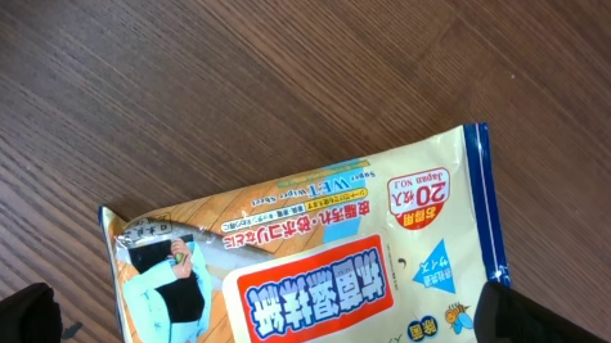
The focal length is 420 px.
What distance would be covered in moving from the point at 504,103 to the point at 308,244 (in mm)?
160

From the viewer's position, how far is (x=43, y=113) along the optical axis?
0.21 metres

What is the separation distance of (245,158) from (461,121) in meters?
0.14

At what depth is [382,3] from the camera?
249 millimetres

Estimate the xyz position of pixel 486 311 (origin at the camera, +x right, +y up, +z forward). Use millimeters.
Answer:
(40, -31, 97)

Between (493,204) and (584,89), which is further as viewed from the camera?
(584,89)

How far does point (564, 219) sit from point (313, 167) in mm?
179

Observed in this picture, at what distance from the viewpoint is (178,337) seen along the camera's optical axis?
0.682 ft

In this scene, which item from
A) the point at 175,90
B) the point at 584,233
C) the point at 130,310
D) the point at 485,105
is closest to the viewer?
the point at 130,310

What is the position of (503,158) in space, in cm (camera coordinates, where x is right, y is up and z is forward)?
(12.7, 0.8, 28.0)

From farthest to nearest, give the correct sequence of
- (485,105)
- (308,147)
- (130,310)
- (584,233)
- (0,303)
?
(584,233)
(485,105)
(308,147)
(130,310)
(0,303)

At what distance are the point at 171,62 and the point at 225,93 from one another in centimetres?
3.4

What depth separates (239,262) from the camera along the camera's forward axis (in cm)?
20.9

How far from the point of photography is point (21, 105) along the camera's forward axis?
20.6 centimetres

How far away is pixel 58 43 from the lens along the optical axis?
20.7 cm

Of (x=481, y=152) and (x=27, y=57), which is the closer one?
(x=27, y=57)

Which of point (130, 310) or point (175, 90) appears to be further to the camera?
point (175, 90)

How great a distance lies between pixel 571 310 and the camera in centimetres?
30.5

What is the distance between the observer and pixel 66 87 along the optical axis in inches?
8.30

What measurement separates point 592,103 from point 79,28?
0.32 metres

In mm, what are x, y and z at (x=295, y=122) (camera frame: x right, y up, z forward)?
(-7, 29, 244)

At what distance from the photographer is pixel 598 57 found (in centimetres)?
29.0

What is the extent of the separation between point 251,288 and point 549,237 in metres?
0.21
